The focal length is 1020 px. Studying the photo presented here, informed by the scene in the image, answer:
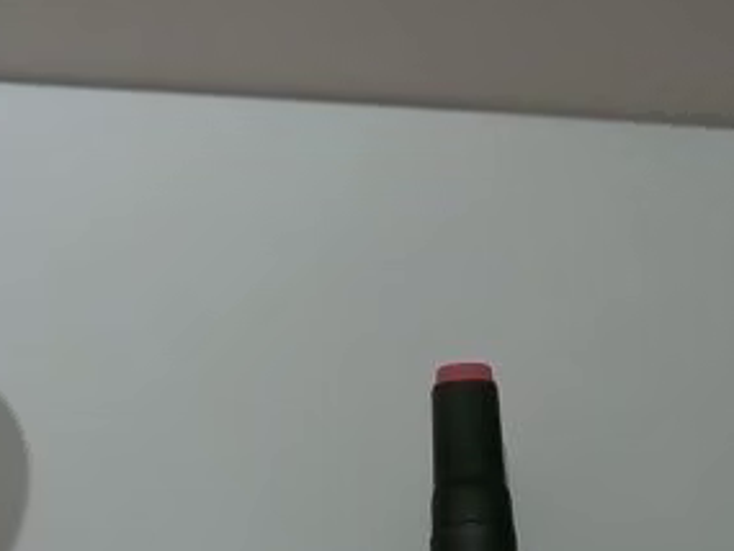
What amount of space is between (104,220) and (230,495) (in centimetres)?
8.9

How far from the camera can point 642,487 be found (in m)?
0.225

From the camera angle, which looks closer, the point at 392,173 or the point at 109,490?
the point at 109,490

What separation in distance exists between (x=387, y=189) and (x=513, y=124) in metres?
0.045

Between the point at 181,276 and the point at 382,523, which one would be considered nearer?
the point at 382,523

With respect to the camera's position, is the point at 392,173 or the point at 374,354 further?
the point at 392,173

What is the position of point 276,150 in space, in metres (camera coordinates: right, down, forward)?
(-0.025, -0.035, 0.290)

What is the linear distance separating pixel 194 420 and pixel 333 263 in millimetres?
55

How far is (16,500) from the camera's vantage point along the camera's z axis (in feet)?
0.737

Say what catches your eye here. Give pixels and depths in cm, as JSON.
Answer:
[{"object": "black red-tipped pen", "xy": [467, 498], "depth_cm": 17.1}]

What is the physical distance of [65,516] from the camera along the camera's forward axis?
223 millimetres

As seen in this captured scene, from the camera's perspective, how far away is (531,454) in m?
0.231

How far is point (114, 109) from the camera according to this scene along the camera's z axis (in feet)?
0.998

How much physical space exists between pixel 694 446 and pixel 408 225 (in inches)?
3.68

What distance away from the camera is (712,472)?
0.748 feet

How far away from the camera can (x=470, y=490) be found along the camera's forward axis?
0.563ft

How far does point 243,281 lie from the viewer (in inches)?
10.23

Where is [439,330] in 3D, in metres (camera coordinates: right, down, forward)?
(0.018, 0.014, 0.251)
